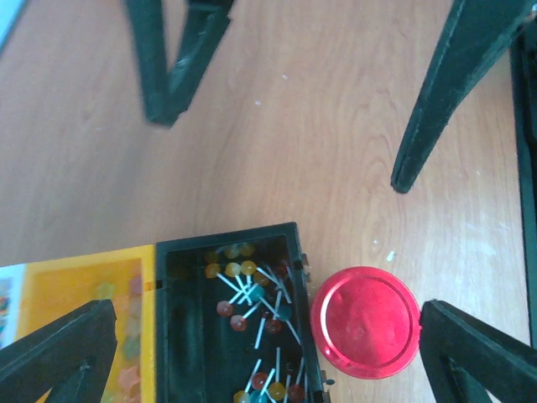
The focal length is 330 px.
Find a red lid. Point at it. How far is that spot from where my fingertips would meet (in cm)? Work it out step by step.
Where the fingertips would meet: at (267, 321), depth ~ 9.5 cm
Red lid: at (364, 311), depth ~ 19.1 cm
Forward = object depth - fingertip depth = 19.1 - 9.5 = 9.6 cm
Right of the fingertips ~ 5.7 cm
Down from the fingertips ~ 2.9 cm
Distance = sqrt(forward**2 + right**2 + down**2) = sqrt(9.6**2 + 5.7**2 + 2.9**2) = 11.5 cm
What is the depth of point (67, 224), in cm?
38.4
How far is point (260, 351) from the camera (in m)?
0.302
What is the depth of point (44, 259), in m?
0.374
